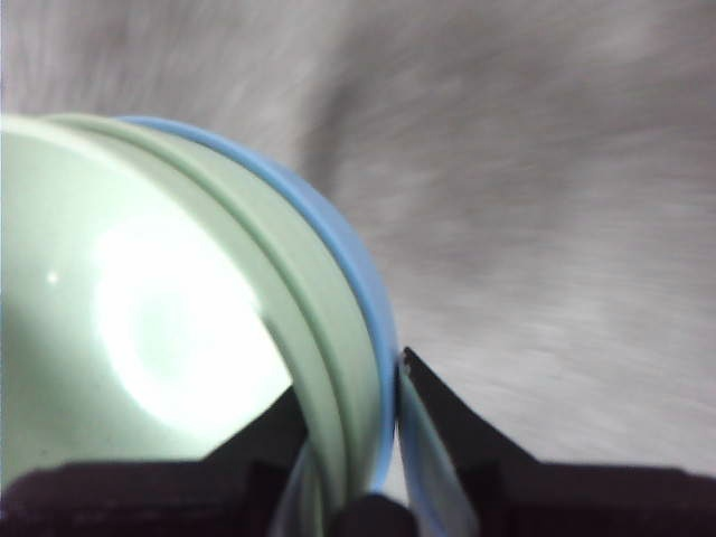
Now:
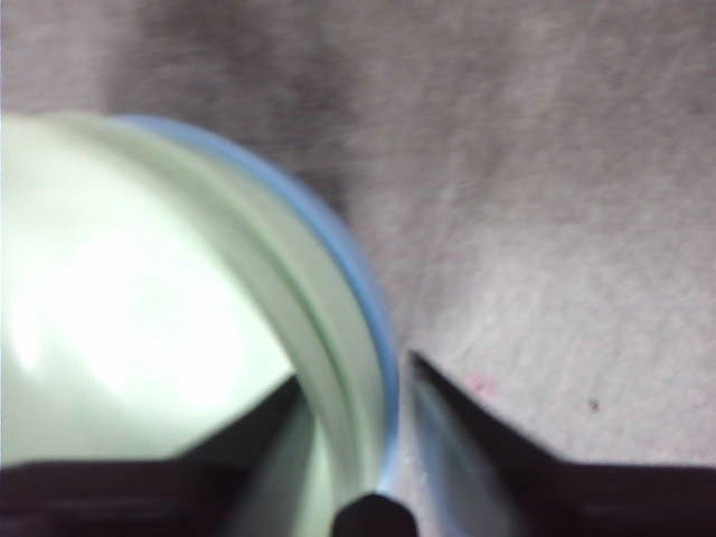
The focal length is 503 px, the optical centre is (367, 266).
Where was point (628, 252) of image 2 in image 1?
out of view
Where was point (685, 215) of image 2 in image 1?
out of view
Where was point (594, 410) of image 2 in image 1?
out of view
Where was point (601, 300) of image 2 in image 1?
out of view
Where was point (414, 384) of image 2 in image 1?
on the gripper
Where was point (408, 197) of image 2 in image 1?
out of view
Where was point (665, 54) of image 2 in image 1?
out of view
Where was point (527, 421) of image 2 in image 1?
out of view
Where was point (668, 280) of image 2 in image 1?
out of view
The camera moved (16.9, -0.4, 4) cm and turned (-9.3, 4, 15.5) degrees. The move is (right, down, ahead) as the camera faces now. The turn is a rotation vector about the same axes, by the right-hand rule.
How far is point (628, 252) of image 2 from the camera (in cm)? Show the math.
In image 1: out of view, so can't triangulate
Depth by eye ≈ 15.2 cm
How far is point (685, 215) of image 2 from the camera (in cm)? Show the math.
In image 1: out of view, so can't triangulate
Depth by eye ≈ 14.5 cm
